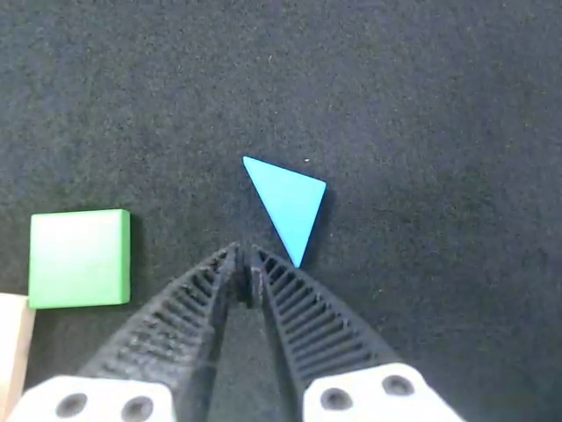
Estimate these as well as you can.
What's the depth of the light blue triangle at (285, 207) in this frame, in inches? Just the number.

6.0

Depth estimate for the point at (275, 292), please. Report lengths in inches. Just the number.

4.3

I'm wondering how far the point at (316, 88) is from the point at (518, 331). Report lengths in inches. Just the number.

4.9

How far apart, point to point, are the light blue triangle at (285, 207) and the point at (275, 292), in inches? Just the number.

1.9

Camera distance of the point at (449, 30), in inches? Just the number.

6.7

Now determine: the point at (143, 222) or the point at (280, 269), which is farther from the camera?

point at (143, 222)

distance camera the point at (316, 88)
Report lengths in inches. Just the number.

6.6

